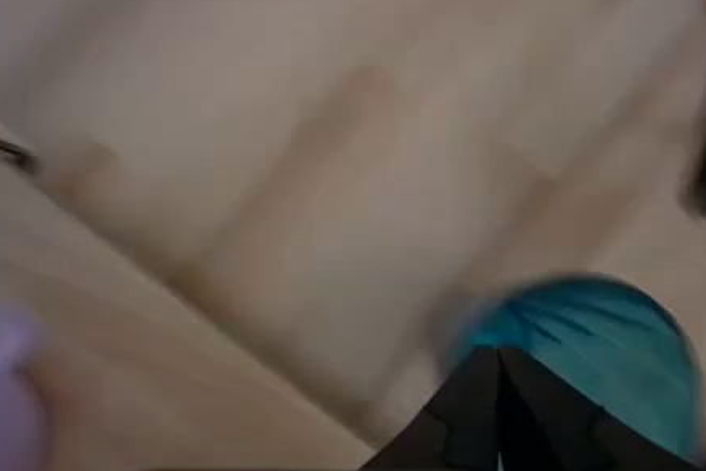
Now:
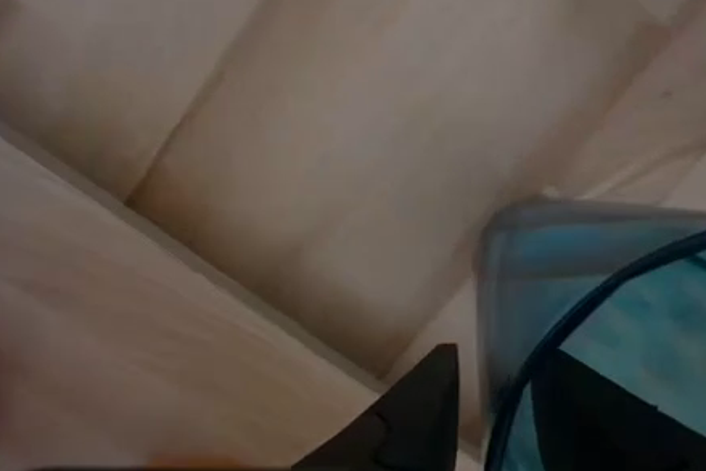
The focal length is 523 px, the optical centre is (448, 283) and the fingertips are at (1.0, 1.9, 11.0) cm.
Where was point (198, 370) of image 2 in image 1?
[217, 418]
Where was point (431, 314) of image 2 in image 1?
[390, 385]
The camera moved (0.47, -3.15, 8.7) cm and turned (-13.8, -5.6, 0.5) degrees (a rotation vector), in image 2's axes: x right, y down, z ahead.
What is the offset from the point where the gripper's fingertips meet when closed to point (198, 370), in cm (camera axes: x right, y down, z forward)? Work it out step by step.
Same point in image 1: (217, 418)
Lens distortion: small
Corrected for the turn = (217, 418) rotated by (13.8, 5.6, -0.5) degrees = (283, 288)
Disparity in x = 283 - 198 = 85 px
Pixels from centre = 283 - 448 = -165 px
Depth = (focal length * move right - pixels from centre * move ahead) / disparity = (523 * 0.47 - (-165) * 8.7) / 85 = (245.81 - (-1435.5)) / 85 = 1681.31 / 85 = 19.8 cm
Right of the camera = (x - centre x) * depth / focal length = (198 - 448) * 19.8 / 523 = -9.5 cm
Down from the camera = (y - centre y) * depth / focal length = (370 - 283) * 19.8 / 523 = 3.3 cm
Offset = (right, down, depth) - fingertips = (-9.5, 3.3, 19.8) - (1.0, 1.9, 11.0) = (-10.5, 1.4, 8.8) cm
Between the fingers? no
